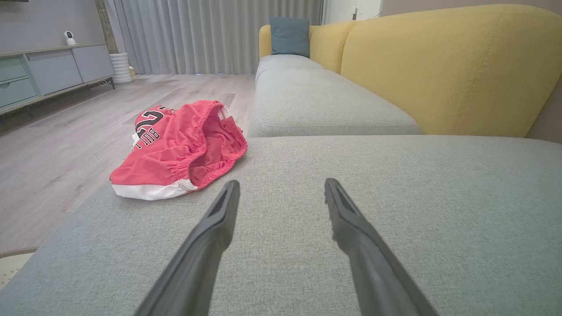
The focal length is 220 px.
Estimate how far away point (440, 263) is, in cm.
21.0
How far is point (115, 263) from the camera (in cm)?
21.4
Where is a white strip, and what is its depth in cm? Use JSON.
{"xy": [149, 192], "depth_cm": 28.4}
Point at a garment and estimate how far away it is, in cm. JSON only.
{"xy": [190, 146], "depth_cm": 35.5}
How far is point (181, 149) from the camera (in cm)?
33.0
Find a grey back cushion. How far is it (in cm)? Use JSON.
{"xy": [290, 29], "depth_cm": 250.0}
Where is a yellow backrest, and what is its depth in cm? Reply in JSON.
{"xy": [461, 64], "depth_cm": 58.6}
